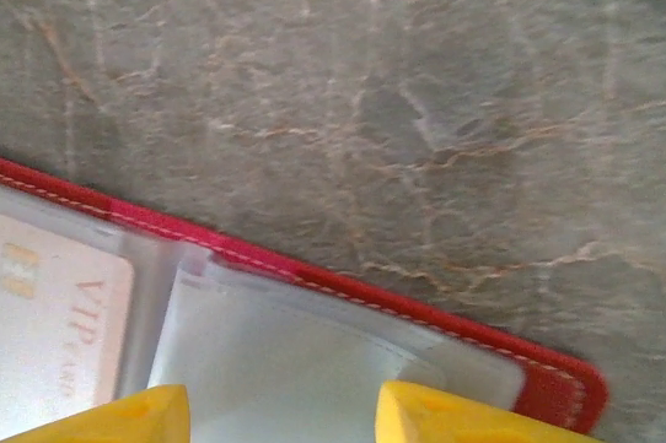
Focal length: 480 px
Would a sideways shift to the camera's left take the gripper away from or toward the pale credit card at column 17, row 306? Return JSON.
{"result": "toward"}

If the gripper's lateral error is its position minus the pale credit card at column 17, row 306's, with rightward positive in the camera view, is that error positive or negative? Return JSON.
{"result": "positive"}

